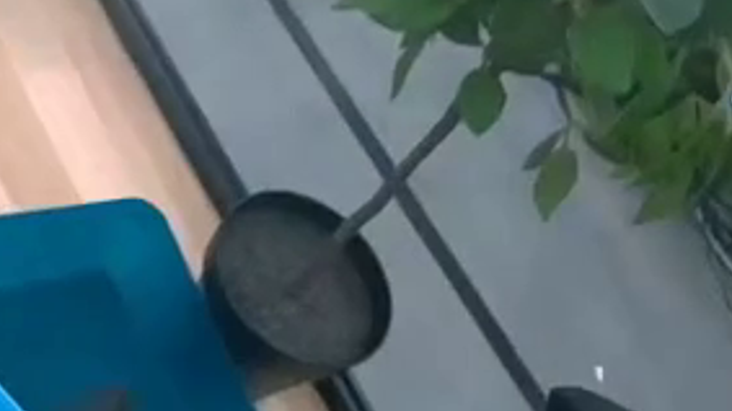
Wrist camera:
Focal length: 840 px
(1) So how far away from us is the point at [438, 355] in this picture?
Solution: 2.032 metres
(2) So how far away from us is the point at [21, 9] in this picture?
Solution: 0.622 metres
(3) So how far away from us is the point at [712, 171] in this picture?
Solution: 0.347 metres
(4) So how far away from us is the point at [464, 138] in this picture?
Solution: 2.664 metres
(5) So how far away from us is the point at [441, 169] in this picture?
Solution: 2.492 metres
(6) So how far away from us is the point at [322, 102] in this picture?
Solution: 2.315 metres
